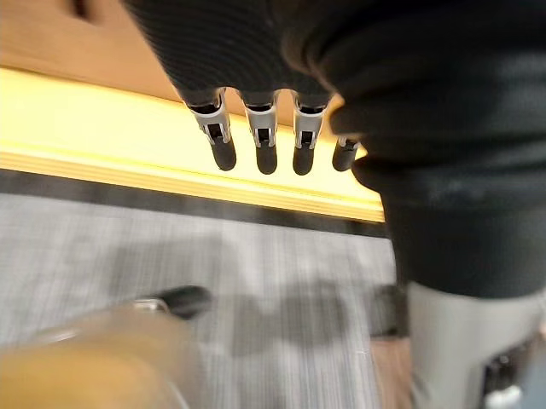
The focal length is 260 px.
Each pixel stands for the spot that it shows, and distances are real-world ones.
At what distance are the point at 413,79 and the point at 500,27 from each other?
0.01 metres

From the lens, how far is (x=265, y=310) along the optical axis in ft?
1.81

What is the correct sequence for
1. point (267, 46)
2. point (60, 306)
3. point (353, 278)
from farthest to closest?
1. point (353, 278)
2. point (60, 306)
3. point (267, 46)

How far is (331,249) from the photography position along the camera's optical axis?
63.7 centimetres

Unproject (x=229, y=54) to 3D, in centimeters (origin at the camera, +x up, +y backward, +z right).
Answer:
(4.3, -7.0, -1.4)

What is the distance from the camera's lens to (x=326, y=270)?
0.61m

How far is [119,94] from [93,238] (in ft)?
0.93

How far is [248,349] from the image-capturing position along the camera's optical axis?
0.52 metres

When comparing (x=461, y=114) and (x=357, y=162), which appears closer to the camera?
(x=461, y=114)

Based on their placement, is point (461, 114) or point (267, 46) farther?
point (267, 46)

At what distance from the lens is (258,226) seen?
1.989ft

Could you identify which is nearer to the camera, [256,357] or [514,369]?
[514,369]

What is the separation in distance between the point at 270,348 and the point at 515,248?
21.93 inches

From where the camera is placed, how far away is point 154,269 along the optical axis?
52.9 cm

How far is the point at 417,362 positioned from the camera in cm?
6.2

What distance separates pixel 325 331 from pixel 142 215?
0.47 meters

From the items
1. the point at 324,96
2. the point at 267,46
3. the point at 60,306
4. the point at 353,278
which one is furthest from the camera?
the point at 353,278

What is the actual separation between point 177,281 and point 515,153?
1.878 ft

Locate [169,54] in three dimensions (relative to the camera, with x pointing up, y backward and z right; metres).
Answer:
(0.043, -0.071, -0.030)

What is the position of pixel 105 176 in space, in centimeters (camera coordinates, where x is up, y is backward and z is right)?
(5.6, -40.3, -27.2)

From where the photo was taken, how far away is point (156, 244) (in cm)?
54.4

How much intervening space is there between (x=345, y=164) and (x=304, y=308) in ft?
1.55

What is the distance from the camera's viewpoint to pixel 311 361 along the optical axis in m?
0.54
